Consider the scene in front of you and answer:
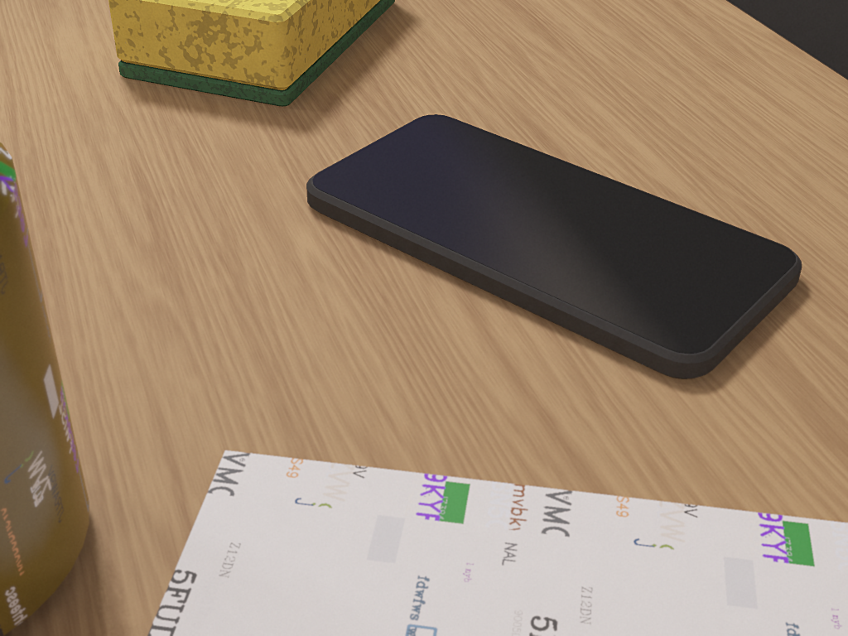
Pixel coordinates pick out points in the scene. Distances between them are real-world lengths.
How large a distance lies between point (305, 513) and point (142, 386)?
63 millimetres

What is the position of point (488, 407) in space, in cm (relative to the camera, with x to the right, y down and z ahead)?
(1.6, 2.2, 29.2)

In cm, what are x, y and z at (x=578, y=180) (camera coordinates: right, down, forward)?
(4.9, -4.3, 36.7)

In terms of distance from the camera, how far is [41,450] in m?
0.221

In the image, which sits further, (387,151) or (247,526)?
(387,151)

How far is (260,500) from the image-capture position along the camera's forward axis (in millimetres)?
265

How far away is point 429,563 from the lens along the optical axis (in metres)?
0.251

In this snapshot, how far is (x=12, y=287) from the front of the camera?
20.2 cm

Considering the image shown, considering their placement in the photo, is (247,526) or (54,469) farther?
(247,526)

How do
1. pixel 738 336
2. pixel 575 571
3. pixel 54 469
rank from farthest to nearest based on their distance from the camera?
1. pixel 738 336
2. pixel 575 571
3. pixel 54 469

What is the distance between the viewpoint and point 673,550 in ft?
0.835

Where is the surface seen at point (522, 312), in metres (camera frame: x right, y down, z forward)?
(0.027, -0.001, 0.324)

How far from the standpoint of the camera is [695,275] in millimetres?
325

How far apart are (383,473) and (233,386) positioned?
0.050 meters

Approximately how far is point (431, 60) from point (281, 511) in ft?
0.803

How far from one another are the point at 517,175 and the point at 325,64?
114 mm

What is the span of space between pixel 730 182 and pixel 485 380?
133 mm

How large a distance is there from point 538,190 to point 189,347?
120mm

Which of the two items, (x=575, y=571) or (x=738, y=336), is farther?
(x=738, y=336)

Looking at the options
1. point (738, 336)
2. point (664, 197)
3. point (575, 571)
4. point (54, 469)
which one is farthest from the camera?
point (664, 197)

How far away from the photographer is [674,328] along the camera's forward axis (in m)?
0.306

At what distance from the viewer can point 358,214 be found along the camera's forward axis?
1.152 feet

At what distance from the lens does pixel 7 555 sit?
219mm
